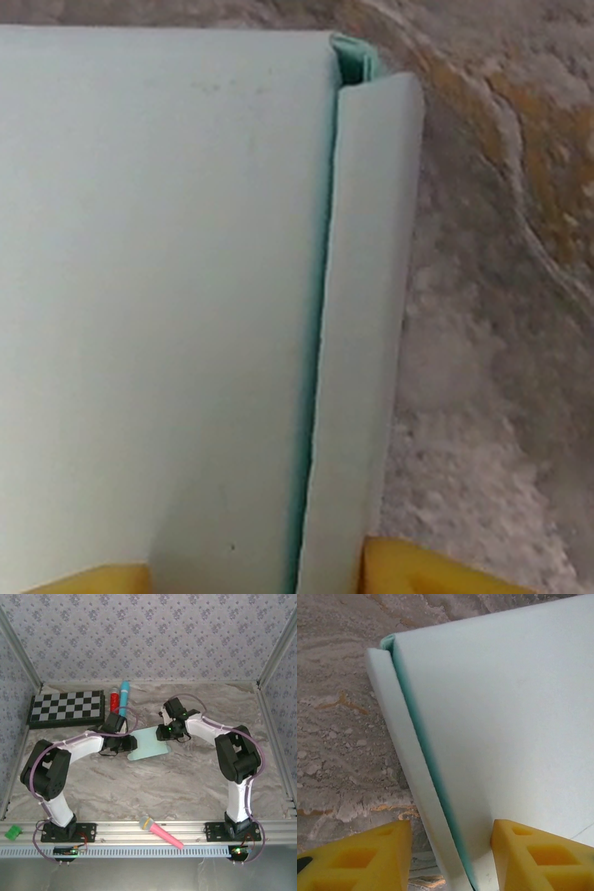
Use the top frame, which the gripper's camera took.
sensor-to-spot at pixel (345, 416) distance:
9.4 cm
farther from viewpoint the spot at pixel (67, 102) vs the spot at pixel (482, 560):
the spot at pixel (482, 560)
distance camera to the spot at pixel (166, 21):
13.0 cm
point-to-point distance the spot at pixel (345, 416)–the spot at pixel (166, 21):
7.0 cm
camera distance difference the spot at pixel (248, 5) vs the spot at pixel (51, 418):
2.9 cm
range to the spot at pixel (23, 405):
9.8 cm
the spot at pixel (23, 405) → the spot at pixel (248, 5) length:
6.7 cm
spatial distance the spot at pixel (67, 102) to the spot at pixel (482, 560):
8.5 cm
